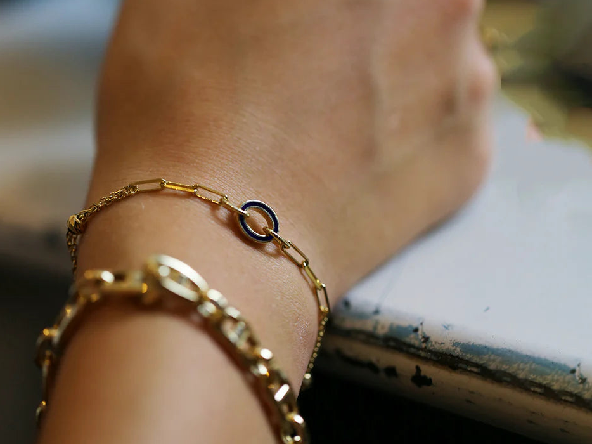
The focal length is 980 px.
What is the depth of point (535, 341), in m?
0.232
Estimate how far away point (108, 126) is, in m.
0.254
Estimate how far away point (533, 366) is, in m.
0.229
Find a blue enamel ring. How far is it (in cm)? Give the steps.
Pixel: (262, 210)
Edges: (250, 200), (267, 243)
Span in the image = sqrt((267 - 250)^2 + (243 - 200)^2) = 46 px
Actual span ≈ 1.1 cm
Distance from the camera = focal length * actual span / span in the image = 980 * 1.1 / 46 = 23.4 cm
